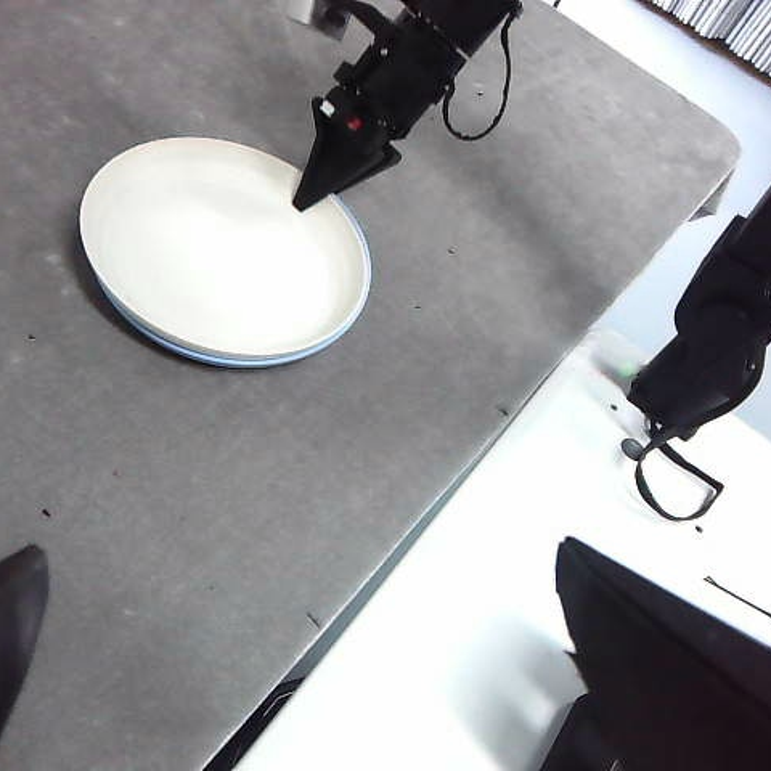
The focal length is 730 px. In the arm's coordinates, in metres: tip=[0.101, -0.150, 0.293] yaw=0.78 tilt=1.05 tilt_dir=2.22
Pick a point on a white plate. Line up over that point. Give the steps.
White plate: at (211, 240)
Going straight down, the gripper lands: below the picture
Offset right in the picture: about -0.014 m
Offset up in the picture: about 0.370 m
Picture right, in the arm's axes = (cos(yaw), sin(yaw)) = (cos(0.78), sin(0.78)) = (0.711, 0.703)
Picture up, in the arm's axes = (-sin(yaw), cos(yaw)) = (-0.703, 0.711)
Move = offset right * picture right + offset up * picture up = -0.014 * (0.711, 0.703) + 0.370 * (-0.703, 0.711) = (-0.270, 0.253) m
Target = tip + move = (0.101, -0.150) + (-0.270, 0.253) = (-0.169, 0.103) m
Length of the move = sqrt((-0.270)^2 + 0.253^2) = 0.370 m
Lined up before moving (within 0.02 m)? 0.370 >= 0.02, so no
